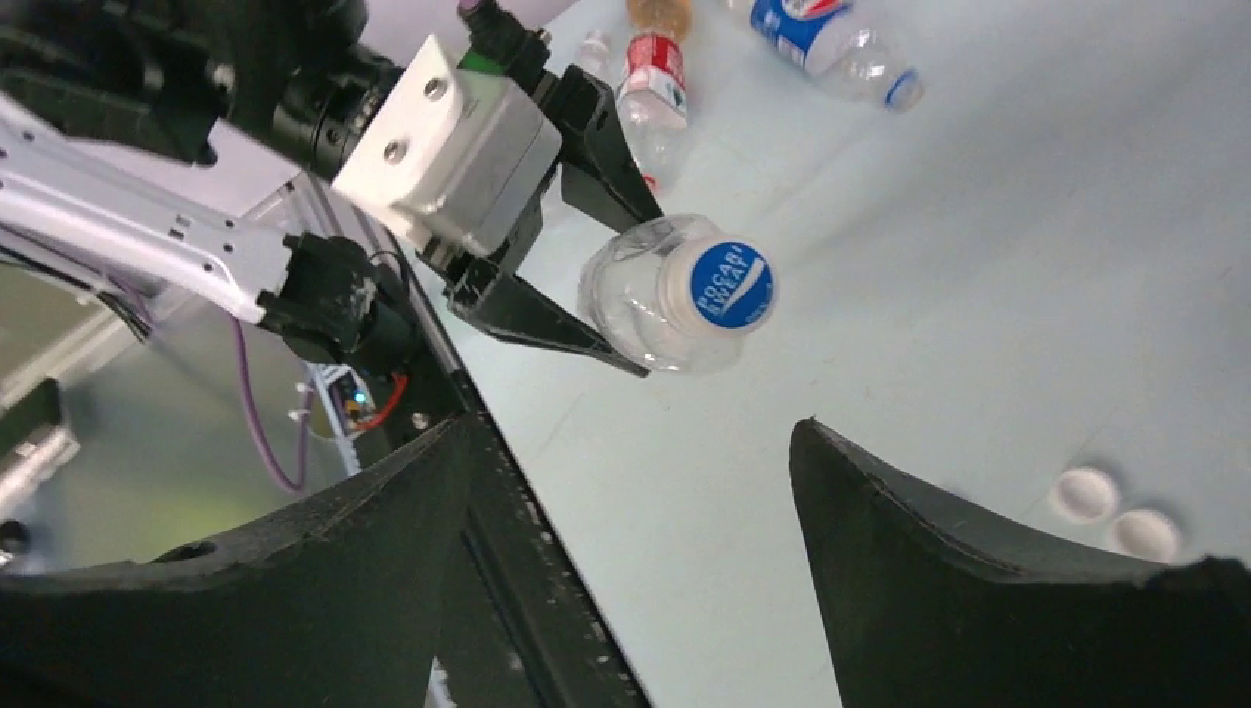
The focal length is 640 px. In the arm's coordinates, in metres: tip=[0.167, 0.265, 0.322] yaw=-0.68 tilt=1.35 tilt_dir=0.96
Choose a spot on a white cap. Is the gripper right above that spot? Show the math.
White cap: pixel (1089, 494)
Going straight down, the gripper lands at: (775, 578)
Offset right in the picture ≈ 0.192 m
Offset up in the picture ≈ 0.038 m
Picture right, in the arm's axes = (cos(yaw), sin(yaw)) = (cos(-0.68), sin(-0.68)) = (0.778, -0.629)
Picture up, in the arm's axes = (-sin(yaw), cos(yaw)) = (0.629, 0.778)
Move = offset right · picture right + offset up · picture up = 0.192 · (0.778, -0.629) + 0.038 · (0.629, 0.778) = (0.173, -0.091) m
Goal = tip + move = (0.167, 0.265) + (0.173, -0.091) = (0.340, 0.174) m
Length of the move = √(0.173² + (-0.091)²) = 0.195 m
Lined up (within 0.02 m)? 0.195 ≥ 0.02, so no
